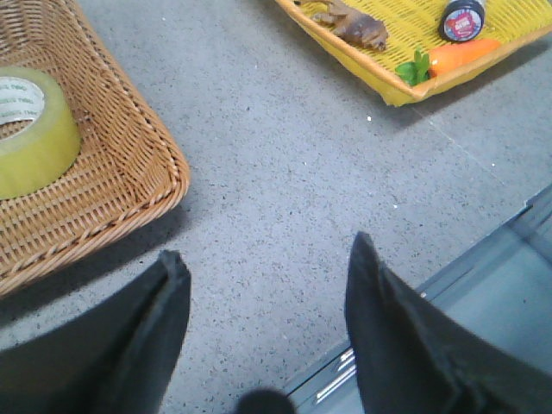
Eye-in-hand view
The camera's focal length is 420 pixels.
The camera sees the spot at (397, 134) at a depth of 43.6 centimeters.
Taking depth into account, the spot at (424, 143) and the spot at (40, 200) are 35.9 centimeters apart.
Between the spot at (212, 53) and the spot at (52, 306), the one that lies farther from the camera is the spot at (212, 53).
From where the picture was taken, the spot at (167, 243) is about 34.9 centimeters away.
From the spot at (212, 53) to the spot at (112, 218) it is 28.3 centimeters.
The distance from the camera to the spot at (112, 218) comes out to 28.4 centimeters.
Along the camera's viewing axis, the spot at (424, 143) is 43.1 centimeters out.
